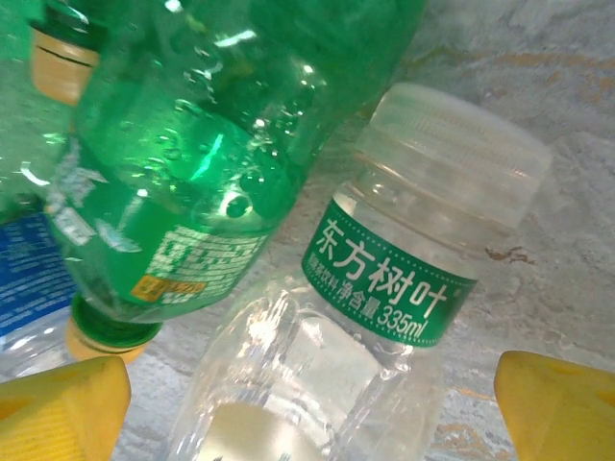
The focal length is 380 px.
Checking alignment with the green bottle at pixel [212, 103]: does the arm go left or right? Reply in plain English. Easy: left.
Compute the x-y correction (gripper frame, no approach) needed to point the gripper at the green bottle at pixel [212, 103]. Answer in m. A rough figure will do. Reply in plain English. Move 0.02 meters left and 0.06 meters up.
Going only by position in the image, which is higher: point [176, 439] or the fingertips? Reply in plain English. In the image, the fingertips appear higher than point [176, 439].
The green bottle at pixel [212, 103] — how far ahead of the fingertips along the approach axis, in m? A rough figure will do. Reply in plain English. Something like 0.01 meters.
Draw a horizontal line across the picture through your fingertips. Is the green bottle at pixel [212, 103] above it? Yes.
